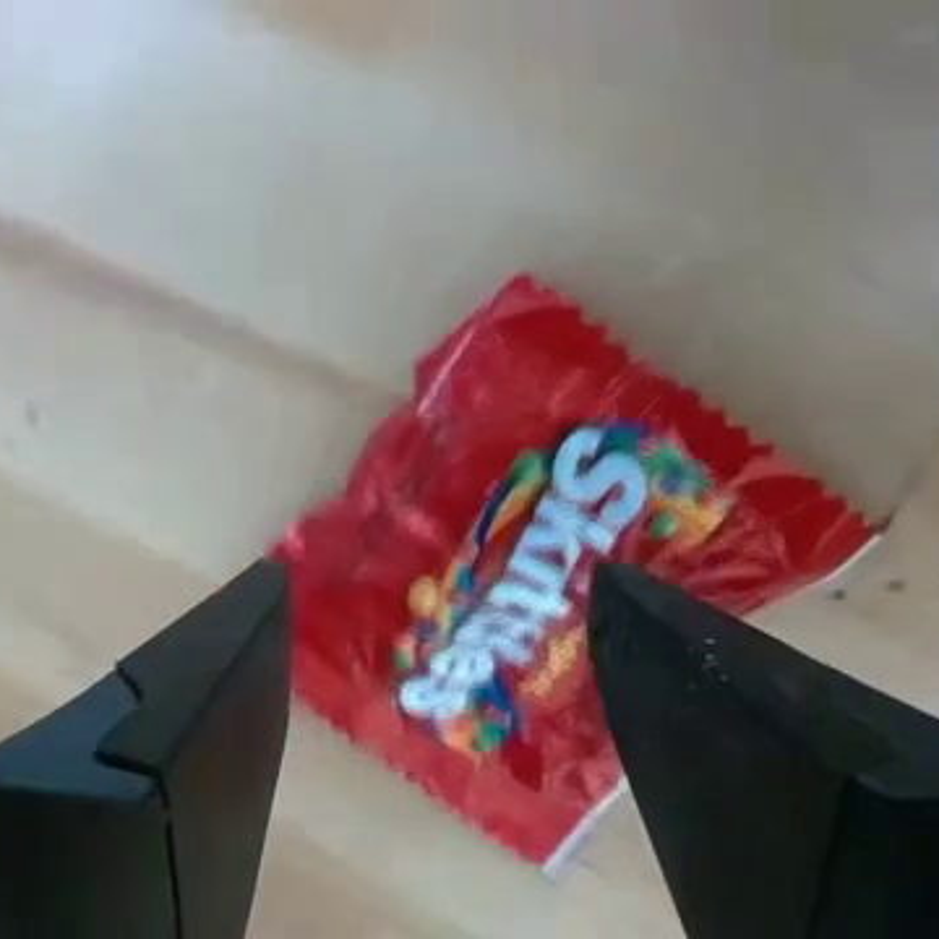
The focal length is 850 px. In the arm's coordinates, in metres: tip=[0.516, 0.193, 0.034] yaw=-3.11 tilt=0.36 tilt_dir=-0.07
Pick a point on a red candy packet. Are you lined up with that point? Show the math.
Red candy packet: at (554, 465)
Going straight down, the gripper lands at: (503, 548)
Offset right in the image: about 0.006 m
Offset up in the image: about 0.013 m
Image right, in the arm's axes = (cos(yaw), sin(yaw)) = (cos(-3.11), sin(-3.11)) = (-1.000, -0.032)
Image up, in the arm's axes = (-sin(yaw), cos(yaw)) = (0.032, -1.000)
Move = offset right * image right + offset up * image up = 0.006 * (-1.000, -0.032) + 0.013 * (0.032, -1.000) = (-0.006, -0.013) m
Target = tip + move = (0.516, 0.193) + (-0.006, -0.013) = (0.510, 0.180) m
Distance to move = sqrt((-0.006)^2 + (-0.013)^2) = 0.014 m
Lined up (within 0.02 m)? 0.014 < 0.02, so yes
